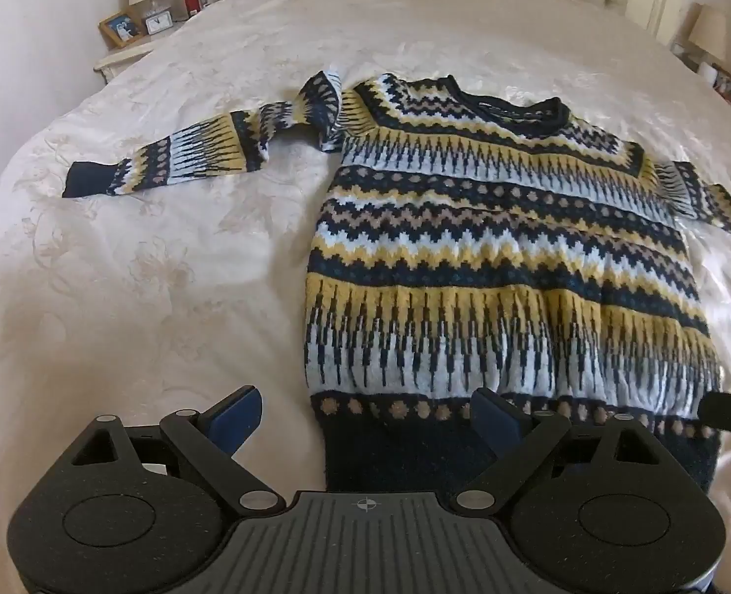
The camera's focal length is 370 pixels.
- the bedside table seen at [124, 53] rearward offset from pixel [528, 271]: 0.679 m.
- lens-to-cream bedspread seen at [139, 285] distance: 0.272 m.
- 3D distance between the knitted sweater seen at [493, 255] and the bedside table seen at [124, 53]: 1.525 m.
